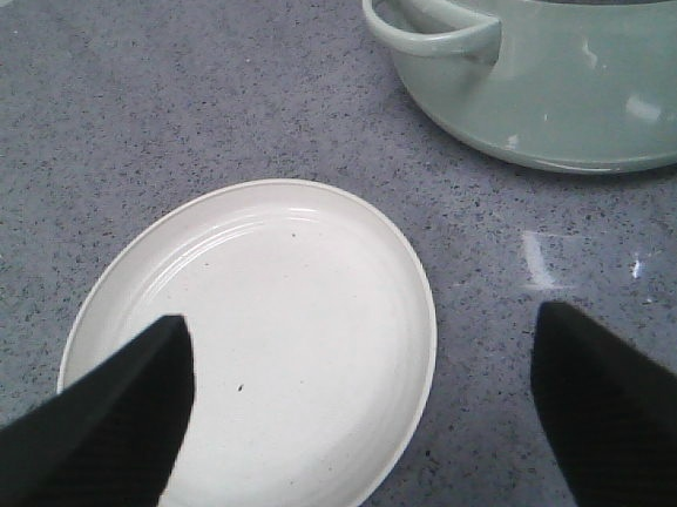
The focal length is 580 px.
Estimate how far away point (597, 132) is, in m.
0.289
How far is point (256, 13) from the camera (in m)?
0.498
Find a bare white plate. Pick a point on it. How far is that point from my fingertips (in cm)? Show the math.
Where the fingertips would meet: pixel (364, 345), depth ≈ 12.0 cm
Bare white plate: pixel (295, 249), depth ≈ 34.3 cm
Forward = object depth − fingertip depth = 34.3 − 12.0 = 22.3 cm
Right of the fingertips ≈ -4.0 cm
Down from the fingertips ≈ -0.1 cm
Distance = √(forward² + right² + down²) = √(22.3² + (-4.0)² + (-0.1)²) = 22.7 cm
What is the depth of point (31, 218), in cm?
40.6
